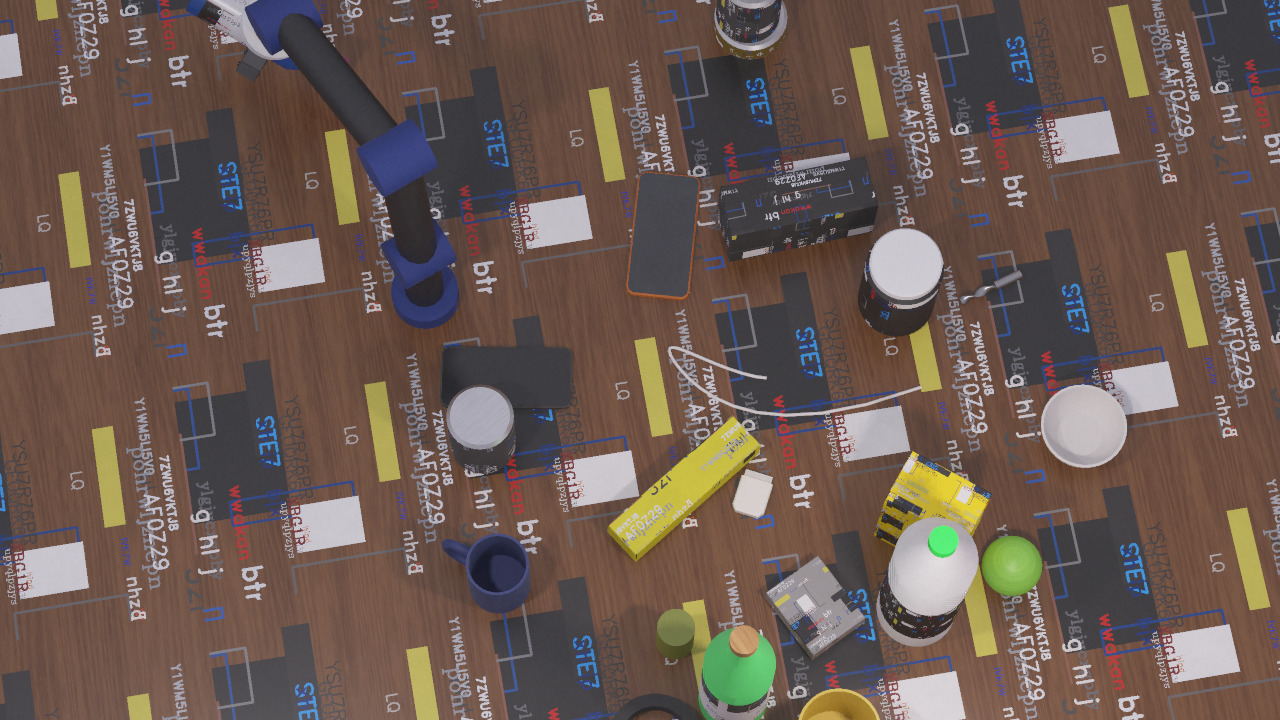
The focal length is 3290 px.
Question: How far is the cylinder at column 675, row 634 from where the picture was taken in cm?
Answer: 358

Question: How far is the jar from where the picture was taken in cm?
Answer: 362

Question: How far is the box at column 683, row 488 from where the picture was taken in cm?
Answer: 366

